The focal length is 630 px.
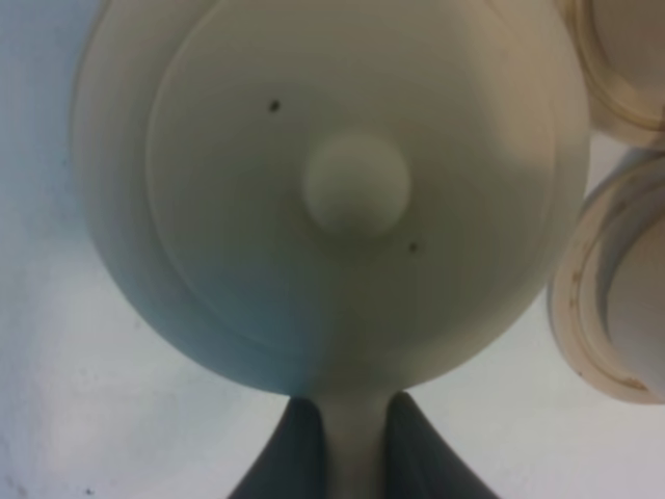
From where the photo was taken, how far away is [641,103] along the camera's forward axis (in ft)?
0.56

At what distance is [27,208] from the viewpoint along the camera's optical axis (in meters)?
0.15

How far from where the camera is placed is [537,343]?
7.16 inches

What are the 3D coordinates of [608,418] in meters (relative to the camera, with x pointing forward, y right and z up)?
(0.189, 0.082, -0.051)

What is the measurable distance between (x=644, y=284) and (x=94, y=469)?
152 millimetres

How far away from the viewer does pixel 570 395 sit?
185 millimetres

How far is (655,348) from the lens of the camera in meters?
0.16

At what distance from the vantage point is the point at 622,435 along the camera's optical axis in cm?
19.0

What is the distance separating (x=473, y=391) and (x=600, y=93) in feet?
0.29

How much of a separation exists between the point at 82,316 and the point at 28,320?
0.01 m

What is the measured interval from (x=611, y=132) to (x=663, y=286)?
0.143ft

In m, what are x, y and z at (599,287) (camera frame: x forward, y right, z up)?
(0.180, 0.075, -0.012)

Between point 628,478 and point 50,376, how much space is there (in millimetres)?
168

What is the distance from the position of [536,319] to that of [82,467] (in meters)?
0.13

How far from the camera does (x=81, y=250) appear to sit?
0.16 m

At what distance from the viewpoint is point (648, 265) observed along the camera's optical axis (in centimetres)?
16.7

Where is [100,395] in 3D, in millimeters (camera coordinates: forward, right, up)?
(164, -60, -38)

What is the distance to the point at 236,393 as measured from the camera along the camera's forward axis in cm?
17.0
